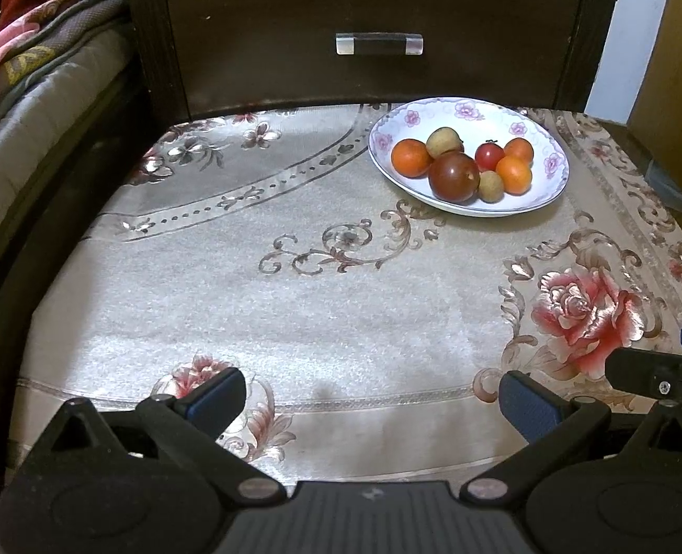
[request] Point to a big dark red tomato. If it isn't there, say None.
[reply] 453,176
[request] Give the pixel coordinates of a beige flowered cloth. If it isn't there, say None.
[reply] 316,296
[request] Locate the white floral plate and estimate the distance from the camera (meters). If it isn't there, say None.
[reply] 551,164, 0.316 meters
